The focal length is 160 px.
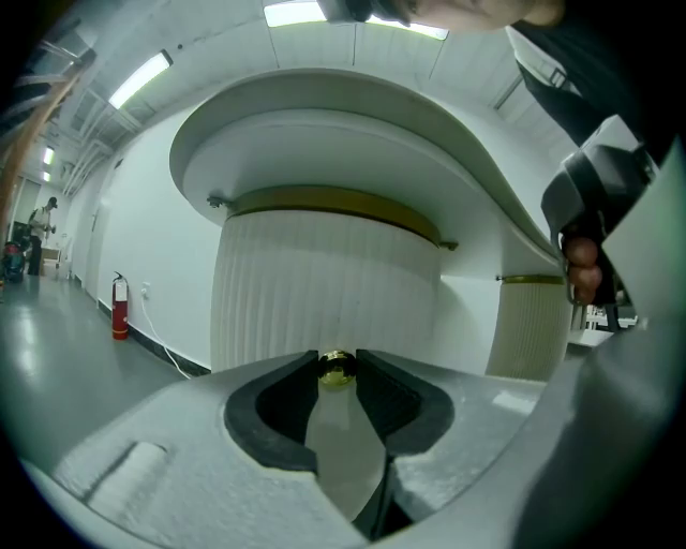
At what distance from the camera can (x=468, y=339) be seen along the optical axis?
63.3cm

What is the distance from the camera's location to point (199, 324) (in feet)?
2.141

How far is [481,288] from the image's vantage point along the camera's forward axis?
65.0 centimetres

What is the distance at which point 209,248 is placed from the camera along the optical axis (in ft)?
2.243

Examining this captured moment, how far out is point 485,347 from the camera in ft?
2.069

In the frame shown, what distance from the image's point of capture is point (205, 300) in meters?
0.662

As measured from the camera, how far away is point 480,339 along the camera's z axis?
634 mm

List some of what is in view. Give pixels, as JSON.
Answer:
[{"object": "rounded canopy", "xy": [322, 118]}]

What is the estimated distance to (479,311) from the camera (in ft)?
2.108
